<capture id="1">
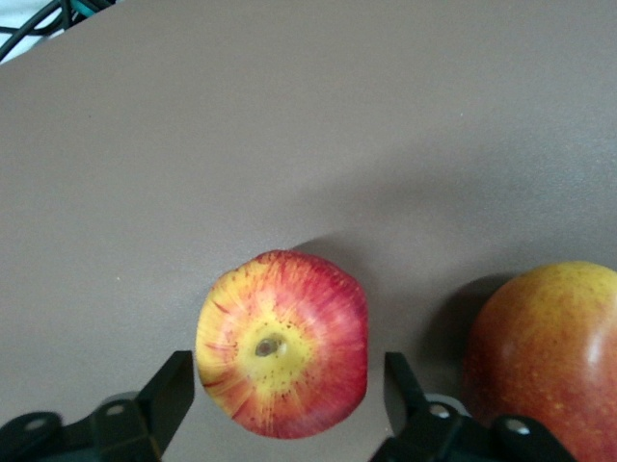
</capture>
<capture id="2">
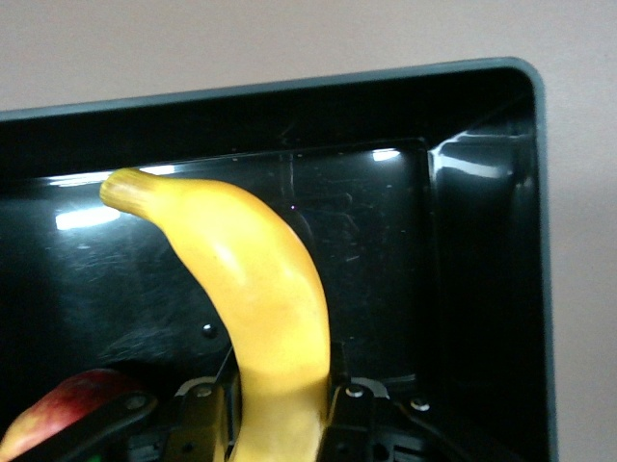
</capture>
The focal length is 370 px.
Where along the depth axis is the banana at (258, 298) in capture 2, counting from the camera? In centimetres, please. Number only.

11.8

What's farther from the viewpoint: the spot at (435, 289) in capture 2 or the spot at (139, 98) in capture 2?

spot at (435, 289) in capture 2

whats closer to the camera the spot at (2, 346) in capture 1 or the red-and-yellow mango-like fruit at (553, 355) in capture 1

red-and-yellow mango-like fruit at (553, 355) in capture 1

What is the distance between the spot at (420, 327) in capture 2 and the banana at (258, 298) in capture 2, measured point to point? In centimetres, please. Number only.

15.3

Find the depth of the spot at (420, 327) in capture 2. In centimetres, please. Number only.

23.8

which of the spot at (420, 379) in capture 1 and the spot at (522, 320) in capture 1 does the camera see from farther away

spot at (420, 379) in capture 1

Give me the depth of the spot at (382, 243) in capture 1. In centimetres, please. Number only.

18.7

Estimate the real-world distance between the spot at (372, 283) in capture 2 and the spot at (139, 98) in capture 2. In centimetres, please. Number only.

16.4

